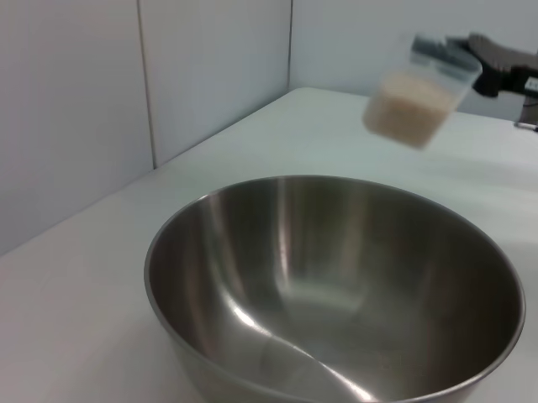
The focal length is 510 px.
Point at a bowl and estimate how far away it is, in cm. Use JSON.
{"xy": [298, 289], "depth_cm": 41.1}
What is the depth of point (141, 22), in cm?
53.0
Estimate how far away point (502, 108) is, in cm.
81.9
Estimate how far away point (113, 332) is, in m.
0.38
